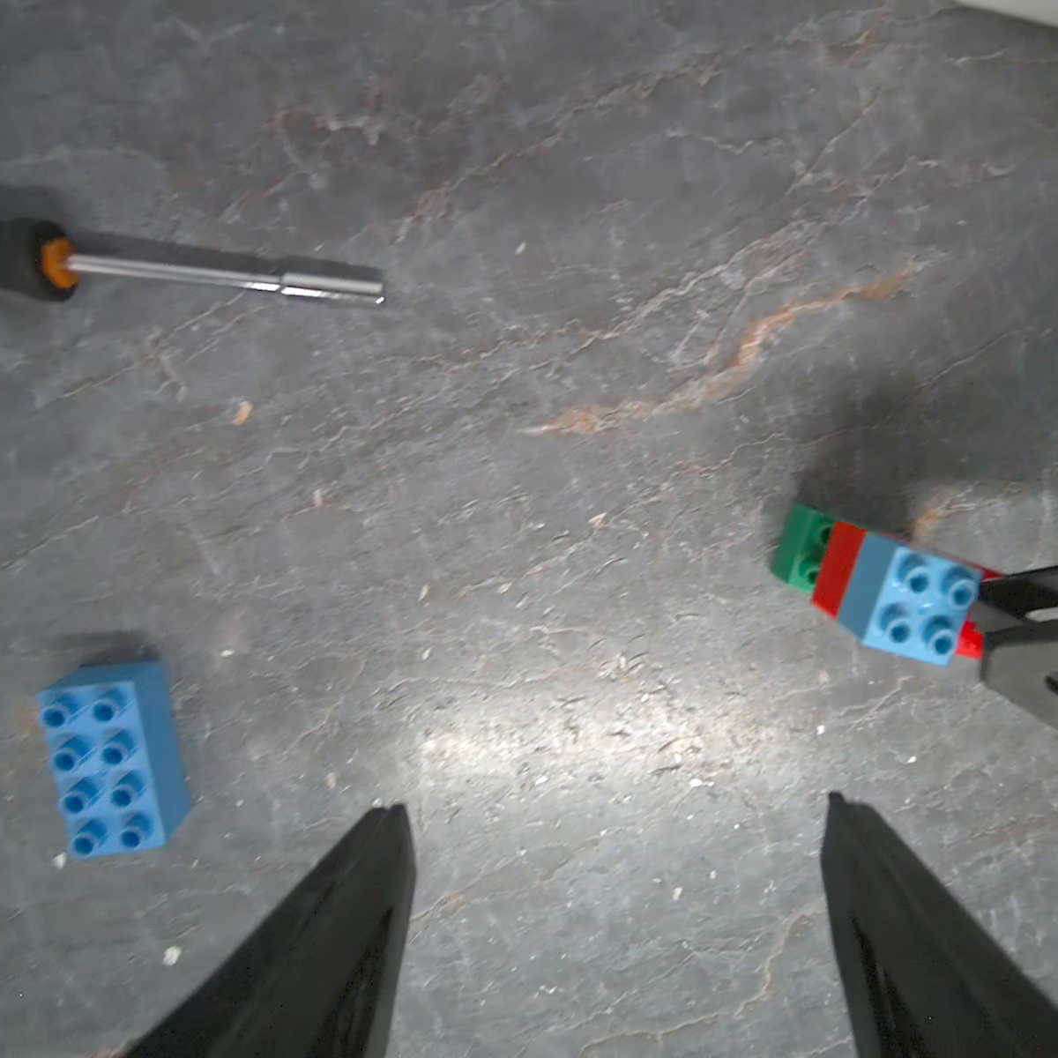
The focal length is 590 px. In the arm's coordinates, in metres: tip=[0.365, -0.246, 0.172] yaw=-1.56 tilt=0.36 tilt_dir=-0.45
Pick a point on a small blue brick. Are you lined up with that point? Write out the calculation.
Small blue brick: at (908, 600)
Where the gripper would land: (547, 585)
Error right in the picture ≈ 0.108 m
Error up in the picture ≈ 0.012 m (measured parallel to the ground, though from here the point appears below the landing spot)
Picture right, in the arm's axes = (cos(yaw), sin(yaw)) = (cos(-1.56), sin(-1.56)) = (0.011, -1.000)
Picture up, in the arm's axes = (-sin(yaw), cos(yaw)) = (1.000, 0.011)
Move = error right × picture right + error up × picture up = 0.108 × (0.011, -1.000) + 0.012 × (1.000, 0.011) = (0.013, -0.108) m
New position = tip + move = (0.365, -0.246) + (0.013, -0.108) = (0.378, -0.354) m
Distance to move = √(0.013² + (-0.108)²) = 0.109 m
Lined up (within 0.02 m)? 0.109 ≥ 0.02, so no
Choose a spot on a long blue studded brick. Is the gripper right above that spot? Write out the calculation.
Long blue studded brick: at (115, 762)
Where the gripper would land: (547, 585)
Error right in the picture ≈ -0.159 m
Error up in the picture ≈ -0.050 m
Picture right, in the arm's axes = (cos(yaw), sin(yaw)) = (cos(-1.56), sin(-1.56)) = (0.011, -1.000)
Picture up, in the arm's axes = (-sin(yaw), cos(yaw)) = (1.000, 0.011)
Move = error right × picture right + error up × picture up = -0.159 × (0.011, -1.000) + (-0.050) × (1.000, 0.011) = (-0.052, 0.158) m
New position = tip + move = (0.365, -0.246) + (-0.052, 0.158) = (0.313, -0.088) m
Distance to move = √((-0.052)² + 0.158²) = 0.166 m
Lined up (within 0.02 m)? 0.166 ≥ 0.02, so no
